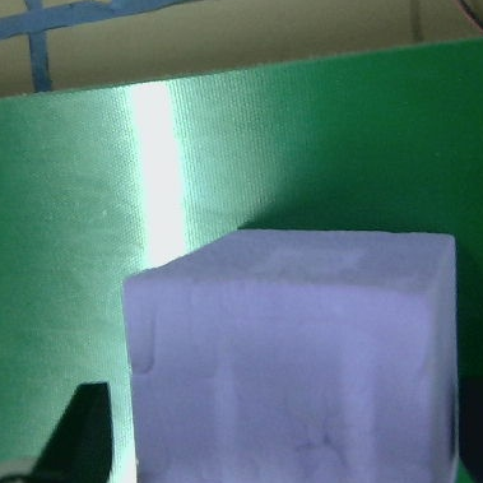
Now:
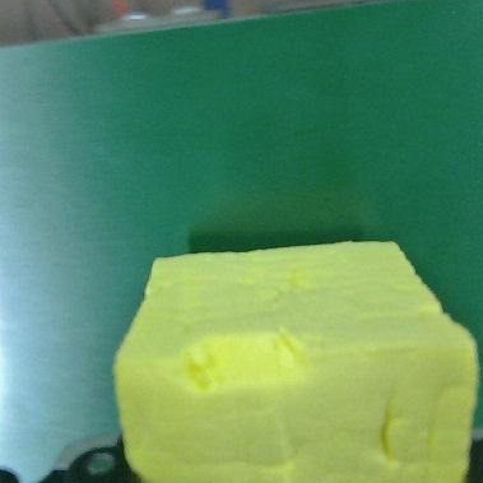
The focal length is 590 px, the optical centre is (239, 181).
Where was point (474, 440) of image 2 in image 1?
on the gripper
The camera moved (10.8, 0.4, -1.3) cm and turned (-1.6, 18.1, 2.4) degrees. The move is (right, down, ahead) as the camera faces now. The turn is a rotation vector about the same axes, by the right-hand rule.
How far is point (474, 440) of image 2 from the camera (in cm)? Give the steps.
In image 1: it moves with the camera, so can't triangulate
Depth: about 11.3 cm
